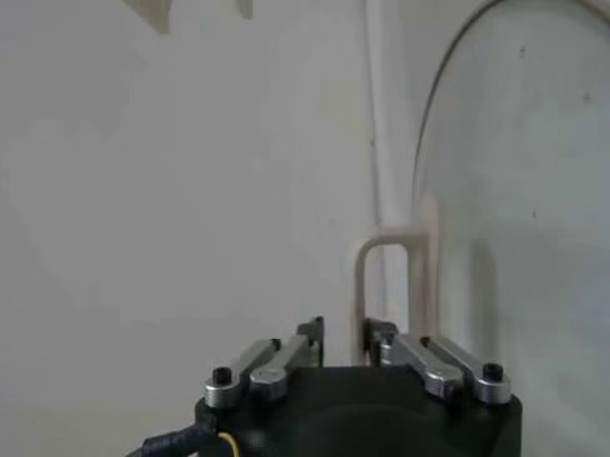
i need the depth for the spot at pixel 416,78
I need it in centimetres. Around 32.7 centimetres.
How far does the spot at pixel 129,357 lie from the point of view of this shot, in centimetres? Around 61.9 centimetres.
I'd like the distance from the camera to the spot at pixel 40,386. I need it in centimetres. 62.6 centimetres from the camera.
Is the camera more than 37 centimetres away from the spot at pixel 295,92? Yes
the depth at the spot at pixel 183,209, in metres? About 0.596 metres.
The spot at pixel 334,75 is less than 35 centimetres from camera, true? No
